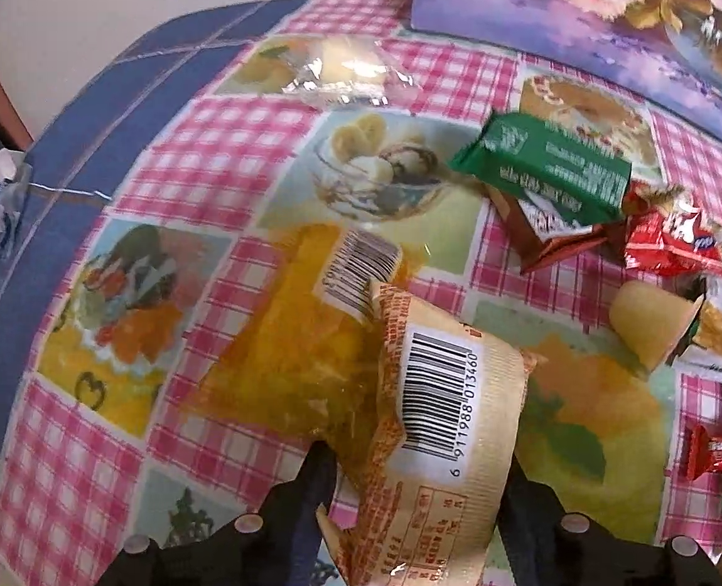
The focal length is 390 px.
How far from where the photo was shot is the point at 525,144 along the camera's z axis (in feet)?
0.51

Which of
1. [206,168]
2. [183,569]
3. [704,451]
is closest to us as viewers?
[183,569]

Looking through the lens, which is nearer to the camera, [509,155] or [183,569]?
[183,569]

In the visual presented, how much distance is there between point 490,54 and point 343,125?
166 mm

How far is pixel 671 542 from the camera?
49mm

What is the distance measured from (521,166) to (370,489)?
0.14m

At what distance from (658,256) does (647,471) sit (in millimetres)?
103

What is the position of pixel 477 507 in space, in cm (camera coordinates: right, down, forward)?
(2.8, 5.2, 8.1)

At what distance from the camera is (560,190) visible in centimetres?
14.9

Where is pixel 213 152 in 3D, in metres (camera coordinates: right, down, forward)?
(-0.105, -0.102, 0.248)

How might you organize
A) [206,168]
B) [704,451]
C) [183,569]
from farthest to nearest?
[206,168], [704,451], [183,569]

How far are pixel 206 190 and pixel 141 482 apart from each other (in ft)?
0.57

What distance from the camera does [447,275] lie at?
183 millimetres

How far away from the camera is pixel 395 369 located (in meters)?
0.10

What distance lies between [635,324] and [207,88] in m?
0.37

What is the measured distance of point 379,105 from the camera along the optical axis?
0.25 m

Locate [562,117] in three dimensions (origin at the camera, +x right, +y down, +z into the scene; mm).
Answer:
(143, -138, 239)

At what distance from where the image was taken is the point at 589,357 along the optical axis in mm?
156

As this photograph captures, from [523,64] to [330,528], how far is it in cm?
36.1

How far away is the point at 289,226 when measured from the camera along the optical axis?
20.6 cm

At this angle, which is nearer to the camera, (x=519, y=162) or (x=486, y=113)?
(x=519, y=162)

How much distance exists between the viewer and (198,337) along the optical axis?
18.1cm

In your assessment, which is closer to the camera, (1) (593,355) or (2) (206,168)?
(1) (593,355)
